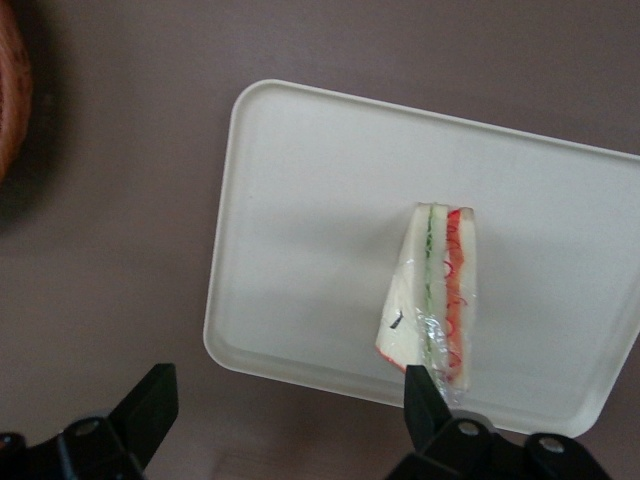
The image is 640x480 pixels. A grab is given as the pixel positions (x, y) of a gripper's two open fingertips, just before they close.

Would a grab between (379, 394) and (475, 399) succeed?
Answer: No

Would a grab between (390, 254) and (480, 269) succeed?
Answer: Yes

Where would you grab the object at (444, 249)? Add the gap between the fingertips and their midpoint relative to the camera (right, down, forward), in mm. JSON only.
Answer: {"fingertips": [[376, 291], [483, 298]], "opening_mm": 87, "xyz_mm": [88, 41, 317]}

